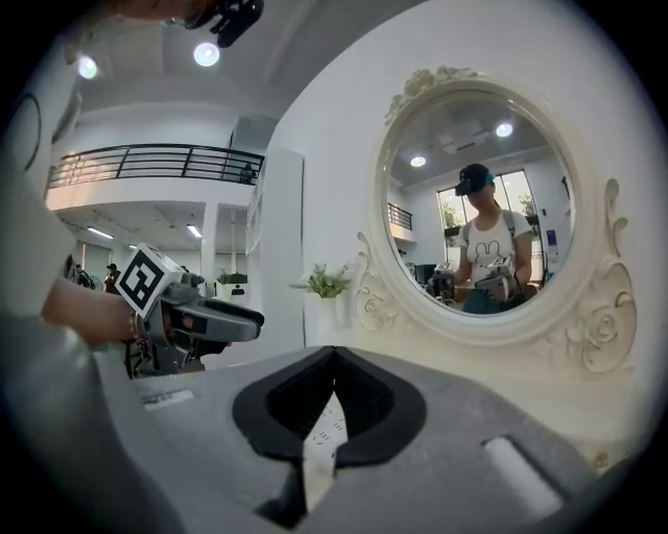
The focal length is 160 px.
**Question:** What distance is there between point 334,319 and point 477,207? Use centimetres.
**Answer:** ~51.0 centimetres.

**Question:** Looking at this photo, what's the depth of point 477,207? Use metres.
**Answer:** ~0.257 metres.

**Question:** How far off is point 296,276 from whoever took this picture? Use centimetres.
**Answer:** ~93.5 centimetres.

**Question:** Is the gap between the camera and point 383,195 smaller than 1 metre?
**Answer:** Yes.

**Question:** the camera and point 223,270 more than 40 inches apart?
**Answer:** Yes.

